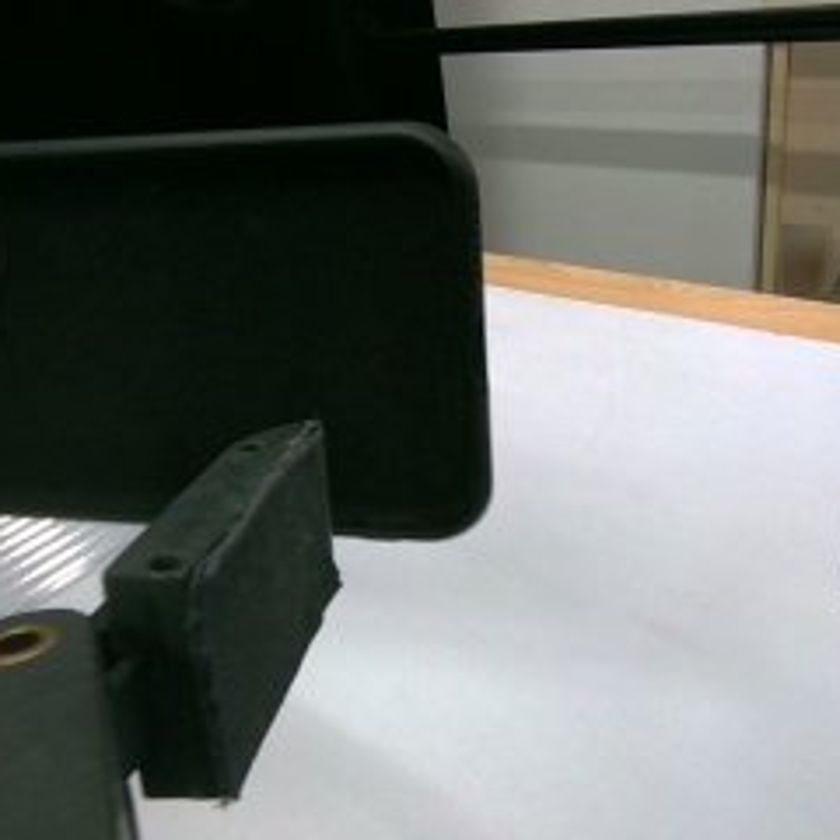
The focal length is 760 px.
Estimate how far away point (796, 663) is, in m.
0.228
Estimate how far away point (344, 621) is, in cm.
26.4
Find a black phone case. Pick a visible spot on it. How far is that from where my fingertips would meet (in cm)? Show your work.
Where the fingertips would meet: at (587, 463), depth: about 11.2 cm
Black phone case: at (211, 288), depth: about 14.6 cm
Forward = object depth - fingertip depth = 14.6 - 11.2 = 3.4 cm
Right of the fingertips: about -6.9 cm
Down from the fingertips: about -3.2 cm
Total distance = sqrt(forward^2 + right^2 + down^2) = sqrt(3.4^2 + (-6.9)^2 + (-3.2)^2) = 8.3 cm
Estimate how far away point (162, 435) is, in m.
0.155
